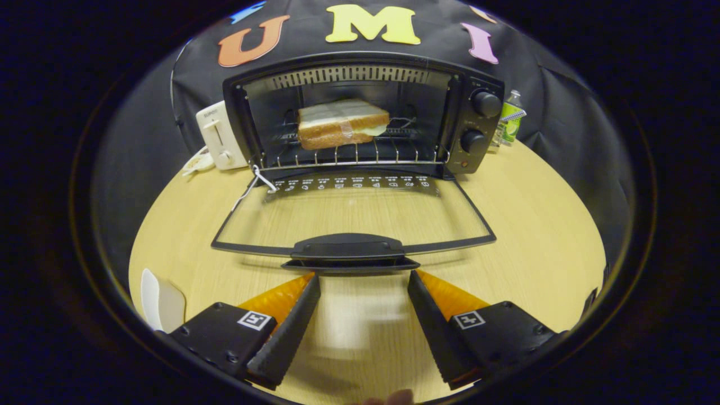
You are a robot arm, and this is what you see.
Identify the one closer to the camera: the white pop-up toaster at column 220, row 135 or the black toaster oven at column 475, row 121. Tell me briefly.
The black toaster oven is closest.

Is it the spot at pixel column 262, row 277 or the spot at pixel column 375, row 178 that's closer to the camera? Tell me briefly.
That would be the spot at pixel column 262, row 277.

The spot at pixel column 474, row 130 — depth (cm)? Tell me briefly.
Maybe 18.3 cm.

